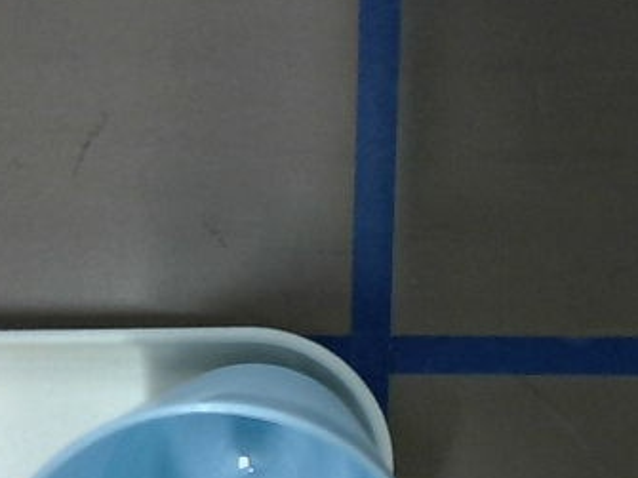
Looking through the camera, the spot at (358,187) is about 8.4 inches away.
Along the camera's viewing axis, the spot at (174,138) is 8.4 inches out.
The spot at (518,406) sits 8.5 inches from the camera.
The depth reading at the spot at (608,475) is 8.5 inches.
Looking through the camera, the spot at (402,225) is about 8.4 inches away.
